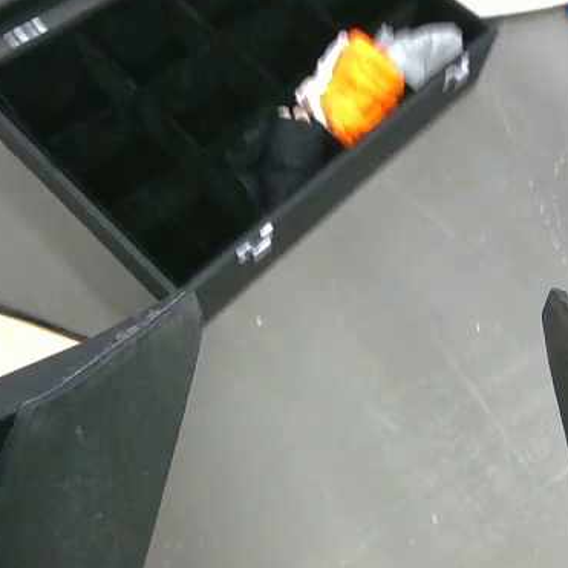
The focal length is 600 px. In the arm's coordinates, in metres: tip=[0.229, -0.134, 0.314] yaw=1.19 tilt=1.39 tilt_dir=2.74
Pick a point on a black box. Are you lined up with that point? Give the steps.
Black box: at (86, 88)
Spot straight below the gripper: (320, 473)
Gap right in the picture: about -0.205 m
Gap up in the picture: about 0.280 m
Picture right, in the arm's axes = (cos(yaw), sin(yaw)) = (cos(1.19), sin(1.19)) = (0.372, 0.928)
Picture up, in the arm's axes = (-sin(yaw), cos(yaw)) = (-0.928, 0.372)
Move = gap right * picture right + gap up * picture up = -0.205 * (0.372, 0.928) + 0.280 * (-0.928, 0.372) = (-0.336, -0.086) m
Goal = tip + move = (0.229, -0.134) + (-0.336, -0.086) = (-0.107, -0.220) m
Length of the move = sqrt((-0.336)^2 + (-0.086)^2) = 0.347 m
Lined up (within 0.02 m)? 0.347 >= 0.02, so no
